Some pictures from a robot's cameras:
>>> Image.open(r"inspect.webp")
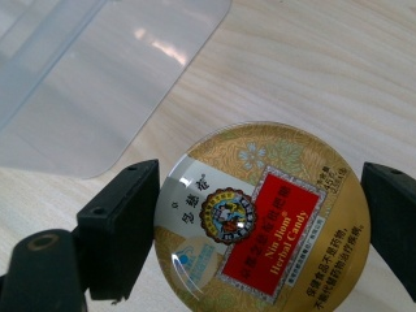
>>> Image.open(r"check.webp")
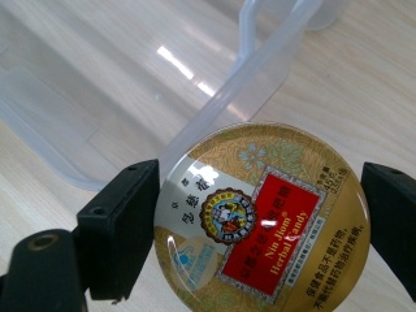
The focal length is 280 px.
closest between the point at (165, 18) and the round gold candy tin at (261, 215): the round gold candy tin at (261, 215)
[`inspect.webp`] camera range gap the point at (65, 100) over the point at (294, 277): 5.0 inches
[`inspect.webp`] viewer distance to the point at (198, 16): 7.9 inches
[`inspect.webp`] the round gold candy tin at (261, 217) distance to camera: 3.0 inches
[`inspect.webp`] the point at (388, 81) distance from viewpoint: 6.8 inches
